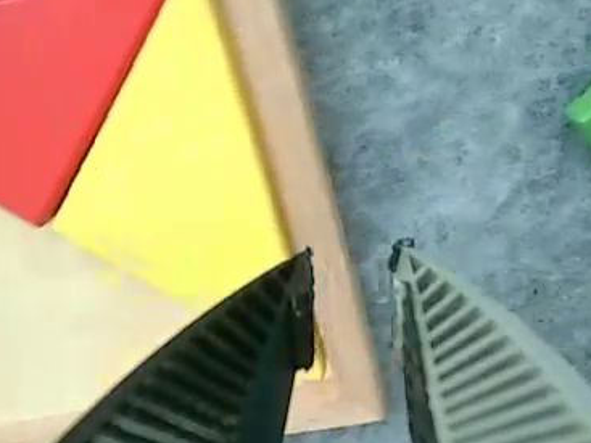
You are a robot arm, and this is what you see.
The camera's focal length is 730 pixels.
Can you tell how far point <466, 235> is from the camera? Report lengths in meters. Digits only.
0.159

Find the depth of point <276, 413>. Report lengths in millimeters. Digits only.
110

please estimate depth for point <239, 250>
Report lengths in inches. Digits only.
6.2

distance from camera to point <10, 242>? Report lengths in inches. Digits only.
6.8

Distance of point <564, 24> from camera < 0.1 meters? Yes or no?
No

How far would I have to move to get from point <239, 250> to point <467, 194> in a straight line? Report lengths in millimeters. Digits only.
51

